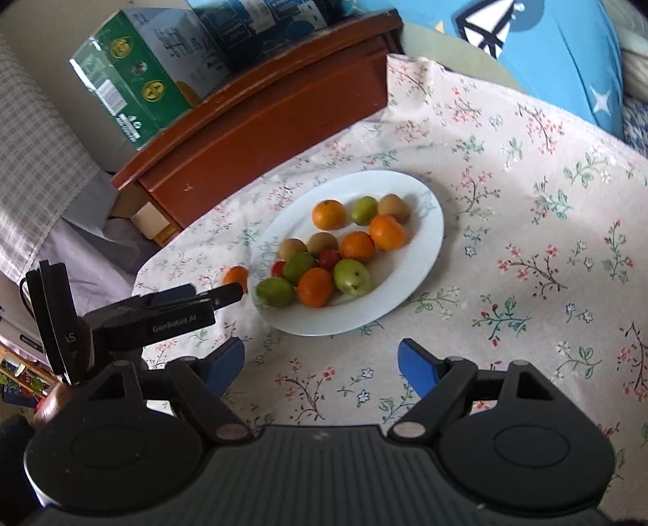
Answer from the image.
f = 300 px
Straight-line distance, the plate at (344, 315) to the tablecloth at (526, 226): 0.176 m.
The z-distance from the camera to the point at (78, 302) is 0.533 m.
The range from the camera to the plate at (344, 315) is 0.238 m.
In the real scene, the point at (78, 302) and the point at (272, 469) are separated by 0.738 m, point to point.
